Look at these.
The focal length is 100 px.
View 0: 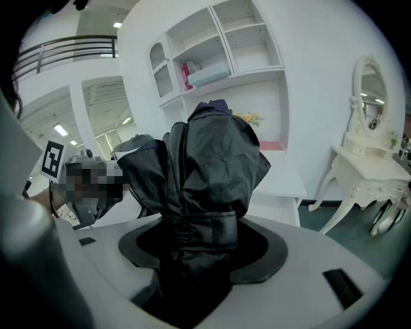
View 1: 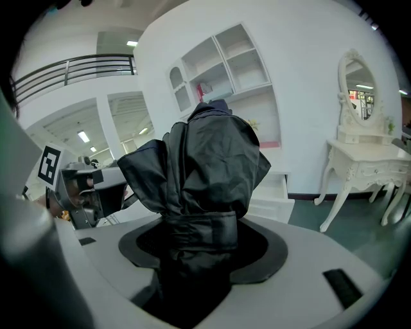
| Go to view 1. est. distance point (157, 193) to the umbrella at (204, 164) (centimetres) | 5.2 |
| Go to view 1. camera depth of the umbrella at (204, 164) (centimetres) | 7.7 |
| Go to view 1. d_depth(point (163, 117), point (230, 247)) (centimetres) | 147.9 |
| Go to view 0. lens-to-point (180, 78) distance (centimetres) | 59.7 |
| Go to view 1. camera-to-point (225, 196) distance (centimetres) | 7.4 |
